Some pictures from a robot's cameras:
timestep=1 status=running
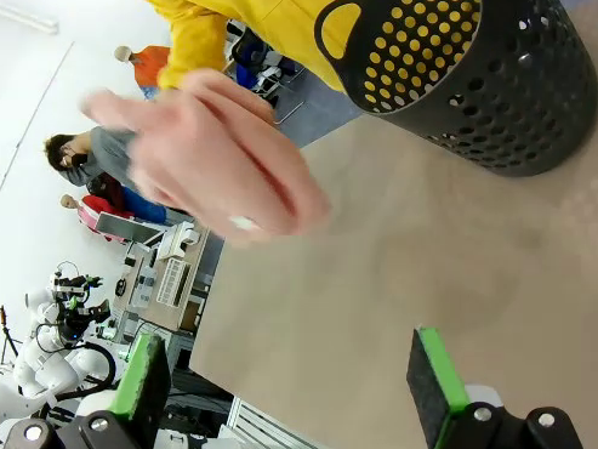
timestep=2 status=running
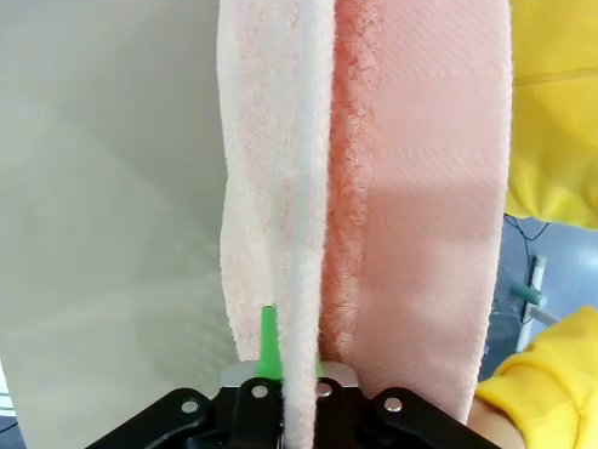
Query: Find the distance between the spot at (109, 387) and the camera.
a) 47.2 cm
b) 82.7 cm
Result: a) 47.2 cm
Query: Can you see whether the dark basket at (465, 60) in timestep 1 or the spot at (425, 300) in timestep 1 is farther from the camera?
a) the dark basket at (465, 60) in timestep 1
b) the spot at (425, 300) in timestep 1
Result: b) the spot at (425, 300) in timestep 1
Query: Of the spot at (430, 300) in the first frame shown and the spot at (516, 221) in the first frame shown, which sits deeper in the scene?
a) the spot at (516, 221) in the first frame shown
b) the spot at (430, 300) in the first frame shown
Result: b) the spot at (430, 300) in the first frame shown
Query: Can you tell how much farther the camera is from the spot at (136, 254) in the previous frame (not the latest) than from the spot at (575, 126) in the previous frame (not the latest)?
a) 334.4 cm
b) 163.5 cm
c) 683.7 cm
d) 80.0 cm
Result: a) 334.4 cm
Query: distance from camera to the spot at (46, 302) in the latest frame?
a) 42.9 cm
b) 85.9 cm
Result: a) 42.9 cm
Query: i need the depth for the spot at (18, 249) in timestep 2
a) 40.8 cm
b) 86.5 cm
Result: a) 40.8 cm
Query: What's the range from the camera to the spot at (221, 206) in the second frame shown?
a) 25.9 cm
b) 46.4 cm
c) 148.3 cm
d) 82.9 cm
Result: b) 46.4 cm
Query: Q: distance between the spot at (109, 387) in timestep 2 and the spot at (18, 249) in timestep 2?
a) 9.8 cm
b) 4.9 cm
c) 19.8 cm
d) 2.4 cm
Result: c) 19.8 cm
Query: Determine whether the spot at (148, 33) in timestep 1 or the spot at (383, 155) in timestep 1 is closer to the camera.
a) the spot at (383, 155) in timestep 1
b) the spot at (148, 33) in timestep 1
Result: a) the spot at (383, 155) in timestep 1
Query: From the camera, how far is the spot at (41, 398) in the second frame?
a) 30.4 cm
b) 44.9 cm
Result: b) 44.9 cm
